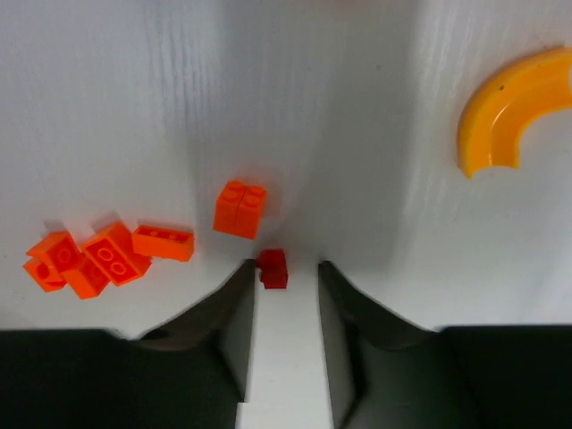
Please report the distance between the lens and the spot at 81,92.
Answer: 121 millimeters
What's the range from the camera to the spot at 478,89?
Answer: 108 millimeters
Distance of the spot at 278,307 relative to the spot at 416,198?
Answer: 79 millimeters
What distance separates the spot at 278,307 from the camera?
Answer: 164 millimeters
Please determine how far apart the spot at 478,89 and the spot at 231,93 are.
Answer: 78 millimeters
distance from camera to the spot at 247,60?
Answer: 111 millimeters
